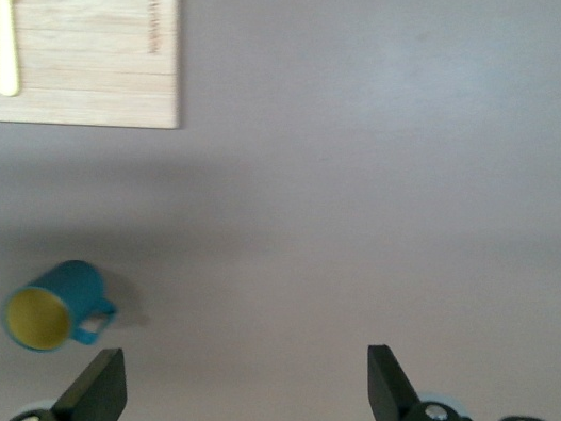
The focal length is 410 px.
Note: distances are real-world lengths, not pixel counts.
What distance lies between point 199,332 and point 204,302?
1.82 inches

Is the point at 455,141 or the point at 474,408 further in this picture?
the point at 474,408

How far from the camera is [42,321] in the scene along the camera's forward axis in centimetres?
48.7

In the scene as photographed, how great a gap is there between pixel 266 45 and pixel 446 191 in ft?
0.942

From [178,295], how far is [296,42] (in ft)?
1.188

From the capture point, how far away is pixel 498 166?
51.3 centimetres

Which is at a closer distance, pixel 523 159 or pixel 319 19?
pixel 319 19

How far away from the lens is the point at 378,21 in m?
0.477

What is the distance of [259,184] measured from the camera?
0.526 meters

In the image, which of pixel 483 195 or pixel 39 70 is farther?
pixel 483 195

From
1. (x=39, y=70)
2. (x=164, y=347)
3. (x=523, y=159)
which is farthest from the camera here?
(x=164, y=347)

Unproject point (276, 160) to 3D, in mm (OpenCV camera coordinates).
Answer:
(-6, -63, 518)

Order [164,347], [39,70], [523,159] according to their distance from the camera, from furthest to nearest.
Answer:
[164,347], [523,159], [39,70]

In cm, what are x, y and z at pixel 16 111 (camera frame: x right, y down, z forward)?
(-32.1, -12.0, 49.1)

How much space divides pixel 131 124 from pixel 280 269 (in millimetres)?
262

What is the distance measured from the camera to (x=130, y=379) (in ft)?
1.943

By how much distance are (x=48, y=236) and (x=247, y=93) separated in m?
0.326

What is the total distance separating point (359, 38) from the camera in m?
0.482

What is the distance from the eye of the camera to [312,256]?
546mm

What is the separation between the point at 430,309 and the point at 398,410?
0.482 metres

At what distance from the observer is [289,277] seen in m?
0.553

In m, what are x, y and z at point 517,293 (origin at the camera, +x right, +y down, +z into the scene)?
(0.316, 0.111, 0.551)

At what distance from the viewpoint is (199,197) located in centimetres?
53.1
